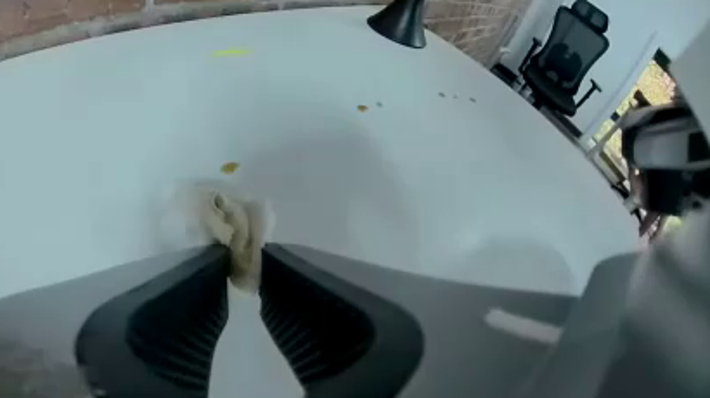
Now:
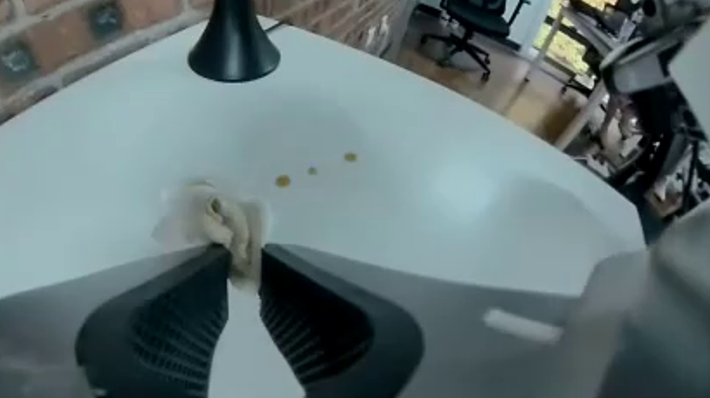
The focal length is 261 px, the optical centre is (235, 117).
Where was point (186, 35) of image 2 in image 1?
[358, 9]
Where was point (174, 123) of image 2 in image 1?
[374, 51]
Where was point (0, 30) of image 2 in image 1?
out of view
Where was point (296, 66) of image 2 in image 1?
[435, 51]
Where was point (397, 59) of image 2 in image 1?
hidden
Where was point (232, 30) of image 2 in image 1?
[407, 10]
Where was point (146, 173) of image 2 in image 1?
[368, 67]
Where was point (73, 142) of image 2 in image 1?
[312, 39]
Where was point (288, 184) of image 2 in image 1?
[443, 97]
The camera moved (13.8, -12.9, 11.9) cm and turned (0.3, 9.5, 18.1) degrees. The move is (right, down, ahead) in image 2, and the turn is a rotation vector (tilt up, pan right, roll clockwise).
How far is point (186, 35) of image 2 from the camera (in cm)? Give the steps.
Match in image 1: (358, 9)
Lens distortion: too large to triangulate
Depth by eye ≈ 31.9 cm
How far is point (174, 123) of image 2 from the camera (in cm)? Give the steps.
Match in image 1: (374, 51)
Lens distortion: too large to triangulate
Depth by eye ≈ 20.5 cm
